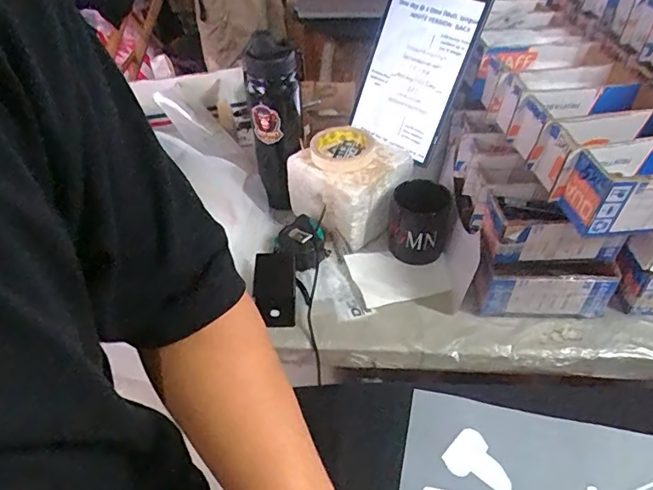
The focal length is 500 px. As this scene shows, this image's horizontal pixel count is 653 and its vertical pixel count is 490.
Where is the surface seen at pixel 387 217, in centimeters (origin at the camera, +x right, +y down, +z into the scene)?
(8.8, -4.0, 72.2)

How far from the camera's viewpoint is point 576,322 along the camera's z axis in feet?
2.123

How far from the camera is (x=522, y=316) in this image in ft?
2.139

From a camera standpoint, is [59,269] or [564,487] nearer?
[59,269]

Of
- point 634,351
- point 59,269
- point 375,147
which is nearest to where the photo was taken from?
point 59,269

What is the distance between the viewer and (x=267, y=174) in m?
0.811

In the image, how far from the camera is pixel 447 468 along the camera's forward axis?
1.266 ft

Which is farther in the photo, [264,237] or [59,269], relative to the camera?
[264,237]

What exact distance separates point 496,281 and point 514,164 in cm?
15.4

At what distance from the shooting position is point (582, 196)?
1.711 feet

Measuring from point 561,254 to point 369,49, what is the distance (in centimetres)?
74.7

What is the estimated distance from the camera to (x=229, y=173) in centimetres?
78.7

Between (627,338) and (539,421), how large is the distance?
293mm

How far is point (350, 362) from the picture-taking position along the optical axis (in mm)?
634

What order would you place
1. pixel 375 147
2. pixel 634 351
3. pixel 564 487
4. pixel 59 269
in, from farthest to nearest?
pixel 375 147 → pixel 634 351 → pixel 564 487 → pixel 59 269

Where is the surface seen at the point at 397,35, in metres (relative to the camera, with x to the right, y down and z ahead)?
(0.104, -0.308, 0.735)

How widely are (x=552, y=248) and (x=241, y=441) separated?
1.409 ft

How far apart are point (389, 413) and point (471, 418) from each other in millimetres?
78

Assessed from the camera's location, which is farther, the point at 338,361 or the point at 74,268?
the point at 338,361

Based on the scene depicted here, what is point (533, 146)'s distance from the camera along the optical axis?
0.623m

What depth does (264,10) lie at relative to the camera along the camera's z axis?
6.594 feet

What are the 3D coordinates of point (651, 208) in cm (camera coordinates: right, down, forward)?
(33.3, -3.7, 51.3)

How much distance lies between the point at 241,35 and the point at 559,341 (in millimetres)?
1682
